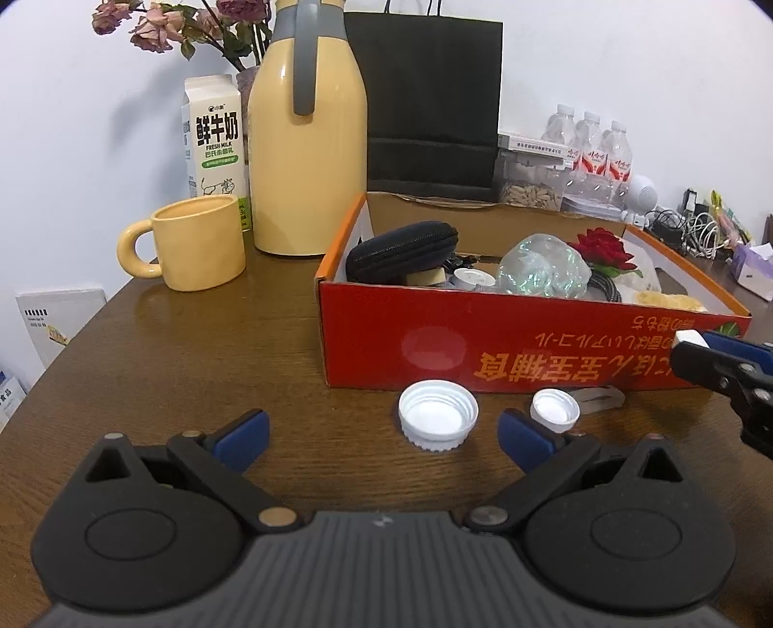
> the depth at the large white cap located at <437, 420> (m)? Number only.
0.174
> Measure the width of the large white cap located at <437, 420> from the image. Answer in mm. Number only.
41
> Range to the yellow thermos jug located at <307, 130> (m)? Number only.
0.318
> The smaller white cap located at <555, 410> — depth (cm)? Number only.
18.7
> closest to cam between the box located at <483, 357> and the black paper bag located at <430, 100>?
box
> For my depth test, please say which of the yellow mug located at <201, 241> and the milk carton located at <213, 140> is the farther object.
milk carton
